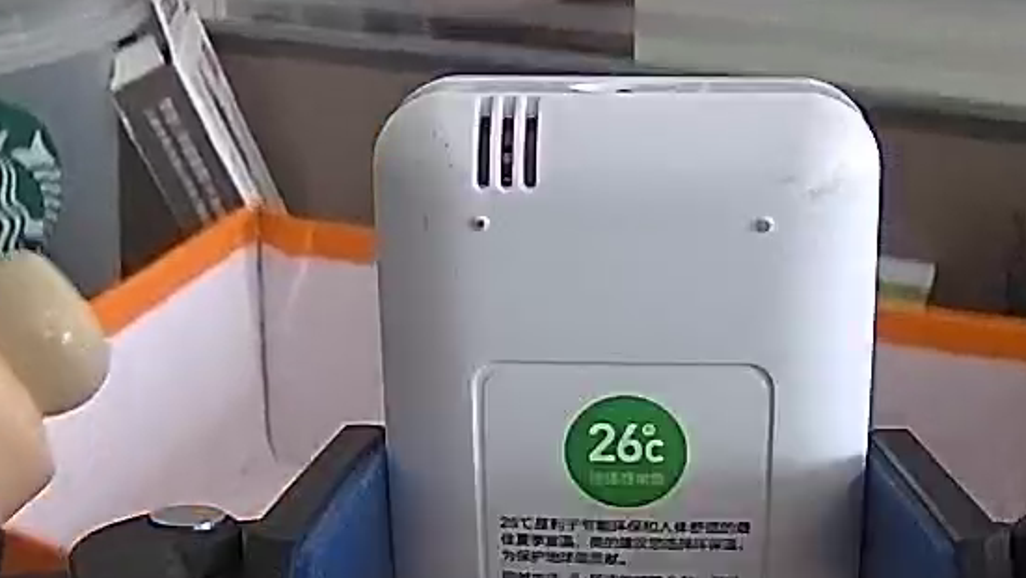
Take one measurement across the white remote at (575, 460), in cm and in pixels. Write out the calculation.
True span: about 4.2 cm
Endpoints: (390, 460), (864, 460)
Span in pixels = 864 - 390 = 474 px
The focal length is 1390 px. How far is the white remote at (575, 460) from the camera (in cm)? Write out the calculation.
Depth = focal length * true span / span in pixels = 1390 * 4.2 / 474 = 12.3 cm
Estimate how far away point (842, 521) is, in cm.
12.0
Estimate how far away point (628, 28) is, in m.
0.544
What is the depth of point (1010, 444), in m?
0.400
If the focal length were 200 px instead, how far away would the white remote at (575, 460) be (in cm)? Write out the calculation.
Depth = focal length * true span / span in pixels = 200 * 4.2 / 474 = 1.8 cm
